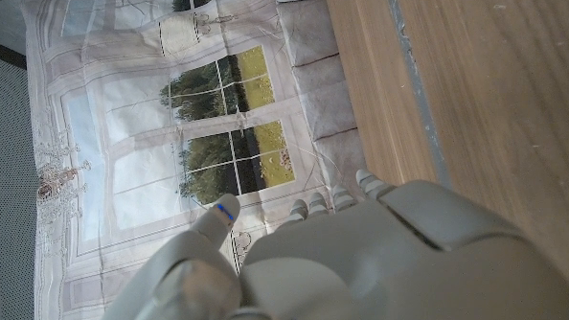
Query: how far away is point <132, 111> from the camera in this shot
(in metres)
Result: Roughly 0.520 metres
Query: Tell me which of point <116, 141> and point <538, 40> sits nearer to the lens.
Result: Point <538, 40>
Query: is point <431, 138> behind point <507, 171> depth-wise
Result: Yes
